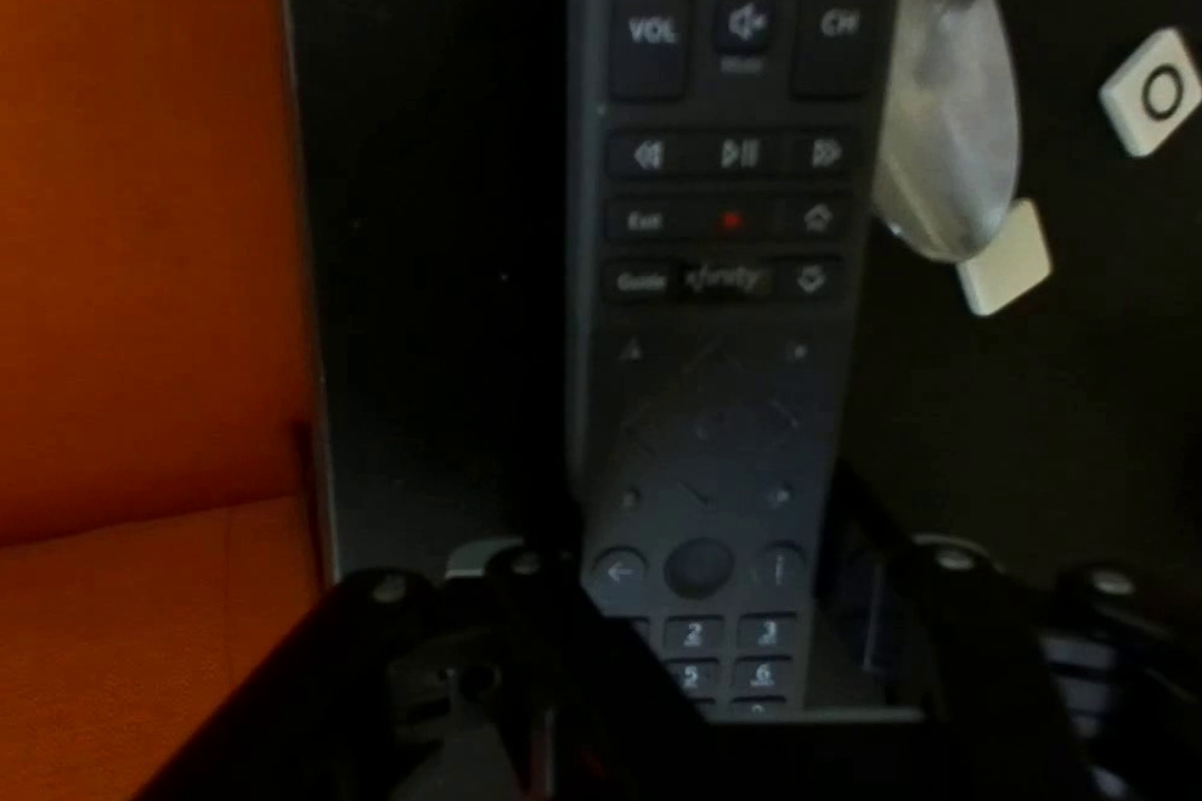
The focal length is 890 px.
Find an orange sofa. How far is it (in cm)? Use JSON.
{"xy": [24, 269], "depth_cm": 54.5}
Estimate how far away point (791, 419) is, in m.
0.140
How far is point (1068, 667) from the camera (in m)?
0.114
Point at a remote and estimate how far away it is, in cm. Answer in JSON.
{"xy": [717, 378], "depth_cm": 13.6}
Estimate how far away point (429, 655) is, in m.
0.114
